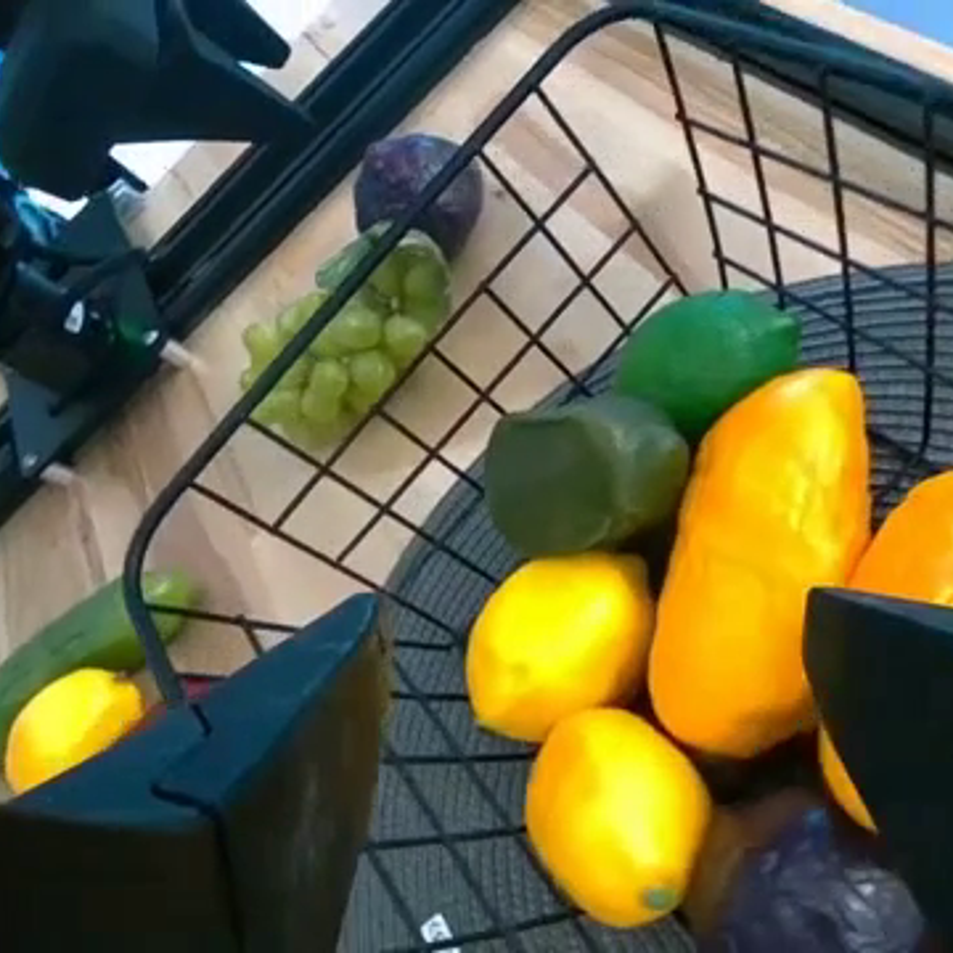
Suppose the produce at x=620, y=803 and the dark purple round fruit at x=403, y=162 were shifted, keeping their distances from the camera, so it looked straight through both. Which would be in front, the produce at x=620, y=803 or the dark purple round fruit at x=403, y=162?
Answer: The produce.
Is the x-value of the dark purple round fruit at x=403, y=162 larger than that of the cucumber at x=86, y=639 in the image?
Answer: Yes.
If the image is revealed gradually from the bottom up, which of the dark purple round fruit at x=403, y=162 or the lemon at x=562, y=634 appears first?
Answer: The lemon.
If I crop a thin strip at a time from the left side, which of the produce at x=620, y=803 or the dark purple round fruit at x=403, y=162 stays in the picture longer?
Answer: The produce.
Cropping steadily from the left border, which object starts losing pixels first: the lemon at x=562, y=634 or the cucumber at x=86, y=639?
Answer: The cucumber.
Suppose a radar at the camera lens pinged once. Would the echo off the lemon at x=562, y=634 arrive before the echo off the cucumber at x=86, y=639?
Answer: Yes.
